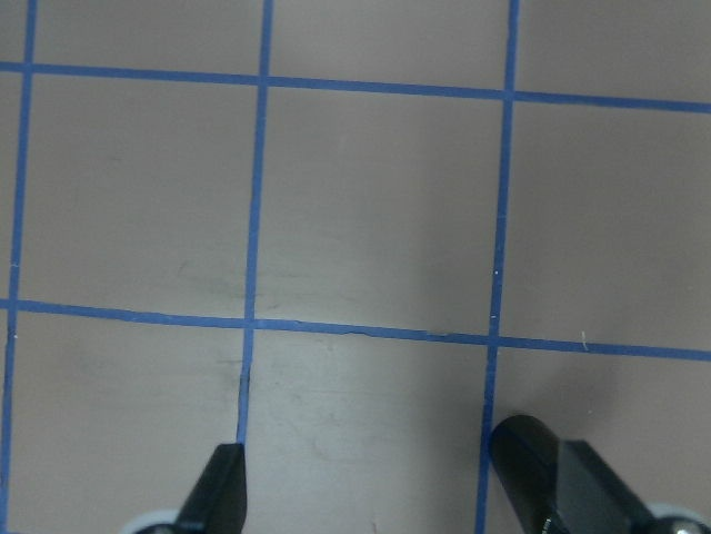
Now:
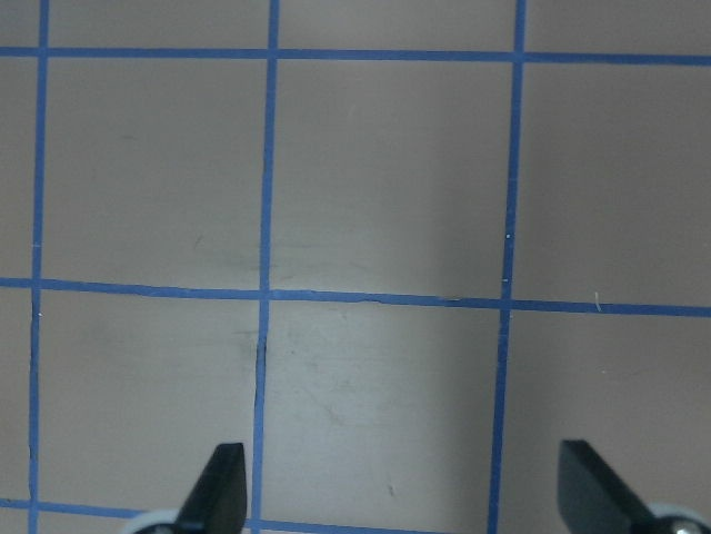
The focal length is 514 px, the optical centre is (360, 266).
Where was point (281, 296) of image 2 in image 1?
[266, 325]
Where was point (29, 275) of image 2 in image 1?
[6, 295]
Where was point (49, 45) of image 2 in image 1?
[34, 61]
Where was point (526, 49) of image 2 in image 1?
[516, 88]
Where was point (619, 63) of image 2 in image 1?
[611, 104]
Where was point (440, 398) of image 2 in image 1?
[425, 434]
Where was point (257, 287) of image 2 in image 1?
[241, 316]
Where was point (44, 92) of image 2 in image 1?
[29, 110]
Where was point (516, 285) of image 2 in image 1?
[503, 322]
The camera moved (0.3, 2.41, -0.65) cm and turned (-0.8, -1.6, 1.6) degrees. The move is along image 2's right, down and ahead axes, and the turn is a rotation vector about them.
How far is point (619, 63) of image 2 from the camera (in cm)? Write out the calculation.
Same point in image 1: (611, 104)
Lens distortion: small
Without the rotation = (611, 104) rotated by (0.8, 1.6, -1.6) degrees = (625, 86)
Parallax in y = 86 - 63 = 23 px
Pixels from centre = 86 - 266 = -180 px
Depth = (focal length * move down - pixels from centre * move ahead) / parallax = (514 * 2.41 - (-180) * (-0.65)) / 23 = (1238.74 - 117) / 23 = 1121.74 / 23 = 48.8 cm
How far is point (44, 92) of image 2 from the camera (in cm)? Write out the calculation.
Same point in image 1: (29, 110)
Lens distortion: small
Without the rotation = (29, 110) rotated by (0.8, 1.6, -1.6) degrees = (43, 114)
Parallax in y = 114 - 92 = 22 px
Pixels from centre = 114 - 266 = -152 px
Depth = (focal length * move down - pixels from centre * move ahead) / parallax = (514 * 2.41 - (-152) * (-0.65)) / 22 = (1238.74 - 98.8) / 22 = 1139.94 / 22 = 51.8 cm
